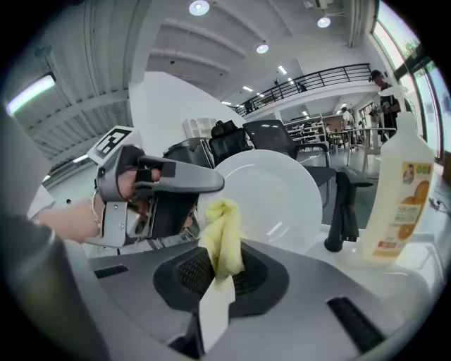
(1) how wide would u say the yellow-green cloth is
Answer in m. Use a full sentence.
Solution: To grasp the yellow-green cloth, the gripper must open about 0.032 m.
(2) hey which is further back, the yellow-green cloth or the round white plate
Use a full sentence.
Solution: Of the yellow-green cloth and the round white plate, the one farther from the camera is the round white plate.
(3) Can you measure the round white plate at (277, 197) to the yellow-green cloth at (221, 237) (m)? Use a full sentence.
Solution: Measured in 3D, the distance from the round white plate at (277, 197) to the yellow-green cloth at (221, 237) is 0.095 m.
